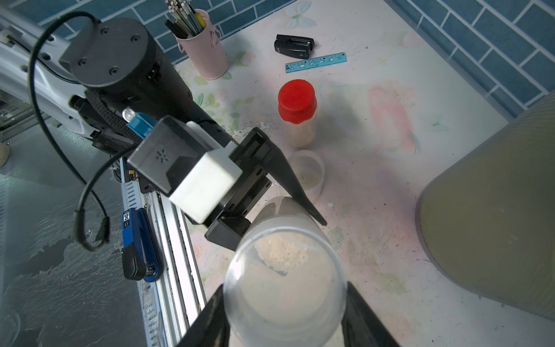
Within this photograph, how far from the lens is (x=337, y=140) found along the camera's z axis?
1.476 feet

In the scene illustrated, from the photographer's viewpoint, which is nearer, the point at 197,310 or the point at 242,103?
the point at 197,310

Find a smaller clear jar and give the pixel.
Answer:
(307, 171)

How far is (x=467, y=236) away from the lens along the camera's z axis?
0.248 meters

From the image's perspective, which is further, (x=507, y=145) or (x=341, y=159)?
(x=341, y=159)

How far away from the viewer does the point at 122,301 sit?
41.3 centimetres

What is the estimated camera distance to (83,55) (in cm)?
13.7

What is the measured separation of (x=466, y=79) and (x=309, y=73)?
0.362m

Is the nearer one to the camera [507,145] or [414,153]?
[507,145]

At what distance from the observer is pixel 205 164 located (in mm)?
95

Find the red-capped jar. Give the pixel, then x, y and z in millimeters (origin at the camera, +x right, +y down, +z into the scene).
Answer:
(297, 111), at (31, -110, 337)

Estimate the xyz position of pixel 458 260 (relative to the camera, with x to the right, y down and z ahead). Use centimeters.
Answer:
(25.5, 10.7, 27.9)

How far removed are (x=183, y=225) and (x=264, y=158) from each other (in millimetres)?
358

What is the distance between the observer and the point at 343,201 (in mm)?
409

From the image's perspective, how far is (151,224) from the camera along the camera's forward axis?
452 millimetres

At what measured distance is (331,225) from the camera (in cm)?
39.8

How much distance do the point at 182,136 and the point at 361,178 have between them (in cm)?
39.1

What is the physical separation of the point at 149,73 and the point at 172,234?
0.380 m

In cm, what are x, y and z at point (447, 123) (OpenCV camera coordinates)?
(36.8, -11.6, 42.7)
